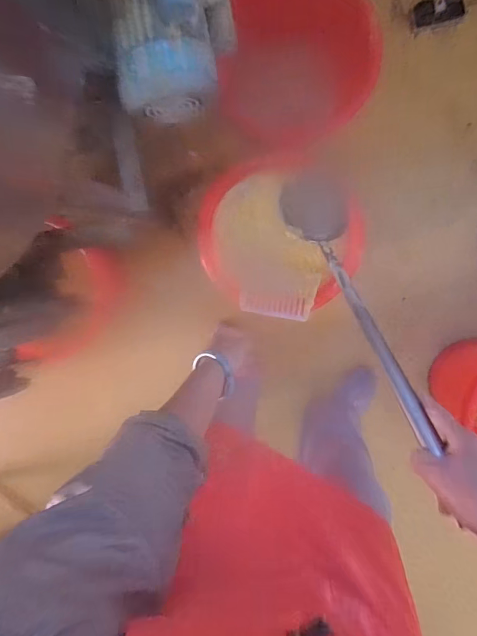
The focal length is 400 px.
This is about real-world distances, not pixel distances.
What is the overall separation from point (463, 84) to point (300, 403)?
3.061 ft

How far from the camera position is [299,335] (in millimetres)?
1098

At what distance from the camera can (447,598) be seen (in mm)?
1079

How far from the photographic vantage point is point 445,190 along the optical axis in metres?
1.069

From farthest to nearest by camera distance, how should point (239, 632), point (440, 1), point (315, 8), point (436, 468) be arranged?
point (440, 1) → point (315, 8) → point (436, 468) → point (239, 632)

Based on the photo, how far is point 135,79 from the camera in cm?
57.6

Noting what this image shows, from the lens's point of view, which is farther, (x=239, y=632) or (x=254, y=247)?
(x=254, y=247)

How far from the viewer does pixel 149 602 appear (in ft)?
0.876

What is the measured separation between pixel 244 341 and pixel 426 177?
65.7cm

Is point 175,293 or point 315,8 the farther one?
point 175,293

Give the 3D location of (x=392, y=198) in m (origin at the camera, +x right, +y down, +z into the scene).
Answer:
(0.422, -0.338, 1.105)

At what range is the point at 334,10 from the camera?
29.73 inches

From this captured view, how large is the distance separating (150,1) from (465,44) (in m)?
0.876

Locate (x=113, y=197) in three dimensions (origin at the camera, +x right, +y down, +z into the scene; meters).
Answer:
(-0.242, -0.237, 0.744)

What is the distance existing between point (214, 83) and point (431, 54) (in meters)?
0.730

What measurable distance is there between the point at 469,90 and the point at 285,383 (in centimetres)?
90.3

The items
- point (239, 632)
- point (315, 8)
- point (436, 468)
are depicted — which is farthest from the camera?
point (315, 8)

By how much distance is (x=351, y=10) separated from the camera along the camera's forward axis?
742mm

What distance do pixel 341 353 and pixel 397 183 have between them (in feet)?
1.608

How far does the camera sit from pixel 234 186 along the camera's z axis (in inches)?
33.84

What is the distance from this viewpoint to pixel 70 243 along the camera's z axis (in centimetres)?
76.0

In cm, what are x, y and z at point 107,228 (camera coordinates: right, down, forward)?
(-26.0, -18.1, 76.7)
